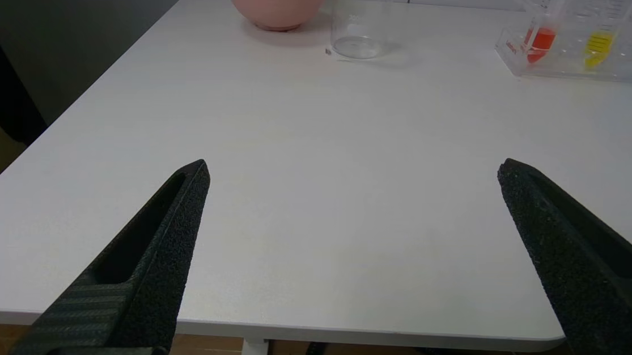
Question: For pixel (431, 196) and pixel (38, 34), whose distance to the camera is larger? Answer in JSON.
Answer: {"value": "pixel (38, 34)"}

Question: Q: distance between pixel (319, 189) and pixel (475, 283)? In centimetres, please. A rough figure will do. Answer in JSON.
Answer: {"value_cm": 14}

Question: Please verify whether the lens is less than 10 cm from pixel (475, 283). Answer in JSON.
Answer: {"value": false}

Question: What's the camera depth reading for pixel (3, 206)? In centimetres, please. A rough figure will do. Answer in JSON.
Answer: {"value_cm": 28}

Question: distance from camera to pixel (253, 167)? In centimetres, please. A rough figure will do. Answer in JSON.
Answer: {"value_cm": 32}

